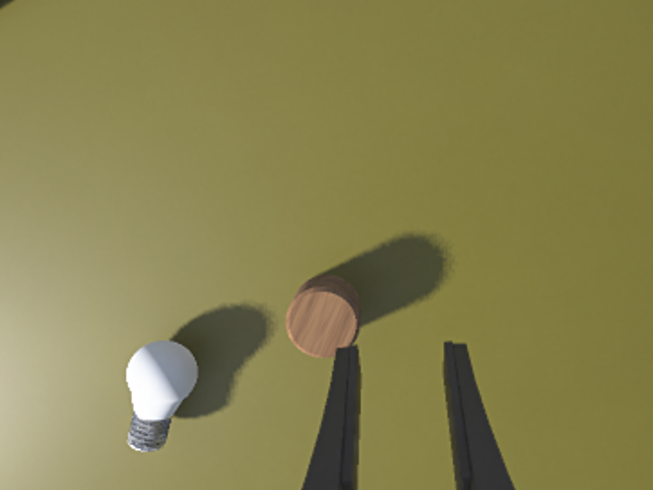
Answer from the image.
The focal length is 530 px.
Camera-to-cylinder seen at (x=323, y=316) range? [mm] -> The z-distance from the camera to the cylinder seen at (x=323, y=316) is 178 mm.
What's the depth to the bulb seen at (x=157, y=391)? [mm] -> The z-distance from the camera to the bulb seen at (x=157, y=391) is 185 mm.
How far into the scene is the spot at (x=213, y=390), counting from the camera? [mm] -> The spot at (x=213, y=390) has a depth from the camera of 209 mm.
